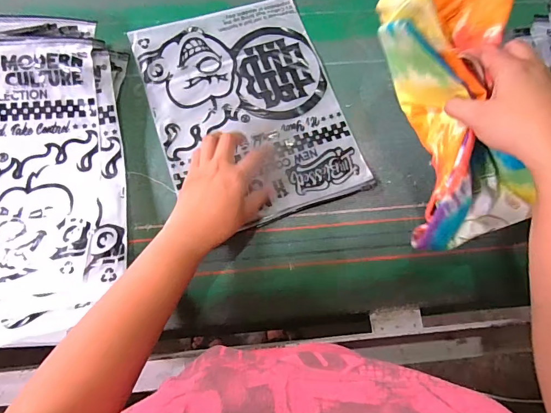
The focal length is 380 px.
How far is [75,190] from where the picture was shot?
17.80 inches

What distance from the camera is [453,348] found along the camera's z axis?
18.74 inches

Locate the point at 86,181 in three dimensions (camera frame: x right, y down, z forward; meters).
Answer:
(-0.232, -0.031, 0.457)

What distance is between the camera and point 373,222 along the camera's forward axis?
490mm

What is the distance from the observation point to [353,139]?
523 mm

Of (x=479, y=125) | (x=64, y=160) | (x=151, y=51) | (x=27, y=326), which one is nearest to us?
(x=479, y=125)

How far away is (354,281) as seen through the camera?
0.488 metres

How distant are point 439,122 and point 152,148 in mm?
346

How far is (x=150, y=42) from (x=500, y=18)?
42.3 centimetres

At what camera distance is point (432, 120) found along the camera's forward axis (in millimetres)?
406

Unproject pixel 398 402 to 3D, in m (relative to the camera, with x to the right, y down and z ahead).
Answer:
(0.069, 0.111, 0.229)

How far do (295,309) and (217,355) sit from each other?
0.583 ft

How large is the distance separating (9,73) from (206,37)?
259mm

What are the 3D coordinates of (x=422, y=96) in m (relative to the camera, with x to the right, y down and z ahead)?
(0.148, -0.112, 0.390)

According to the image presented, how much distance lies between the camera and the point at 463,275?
0.498m

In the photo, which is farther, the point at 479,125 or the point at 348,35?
the point at 348,35

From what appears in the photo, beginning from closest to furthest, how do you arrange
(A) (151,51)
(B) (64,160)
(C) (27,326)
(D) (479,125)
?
(D) (479,125) → (C) (27,326) → (B) (64,160) → (A) (151,51)

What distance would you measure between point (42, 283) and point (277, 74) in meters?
0.392

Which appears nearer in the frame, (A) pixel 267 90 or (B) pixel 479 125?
(B) pixel 479 125

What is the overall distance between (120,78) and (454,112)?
1.379 feet

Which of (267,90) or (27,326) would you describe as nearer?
(27,326)

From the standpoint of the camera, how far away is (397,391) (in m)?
0.241

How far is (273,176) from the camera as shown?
49.8 cm
